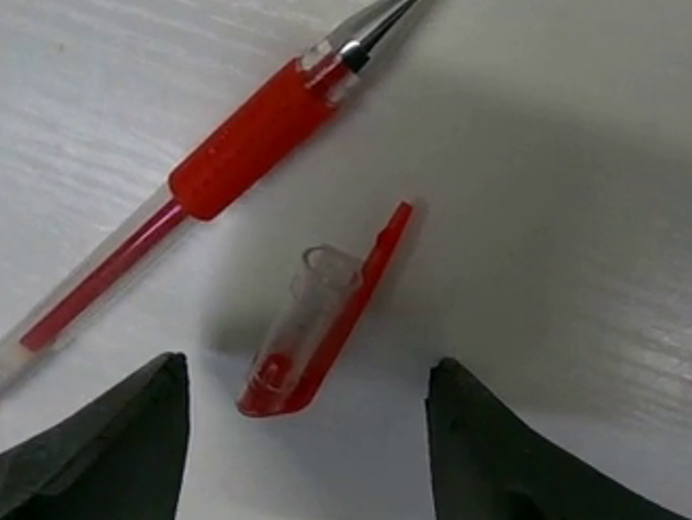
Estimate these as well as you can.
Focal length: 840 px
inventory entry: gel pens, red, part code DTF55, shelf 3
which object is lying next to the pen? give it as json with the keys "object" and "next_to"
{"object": "pen cap", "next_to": "pen"}

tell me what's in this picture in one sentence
a clear pen with a red grip and its red and clear cap lie on a whitish surface, with two dark gripper fingers at the bottom edge.

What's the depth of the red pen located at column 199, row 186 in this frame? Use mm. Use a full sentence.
The red pen located at column 199, row 186 appears at a camera distance of 135 millimetres.

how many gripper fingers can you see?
there are two gripper fingers in view.

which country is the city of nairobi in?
nairobi is in kenya.

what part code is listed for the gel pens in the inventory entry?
the part code is DTF55.

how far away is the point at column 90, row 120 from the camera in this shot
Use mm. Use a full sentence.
The range from the camera to the point at column 90, row 120 is 139 millimetres.

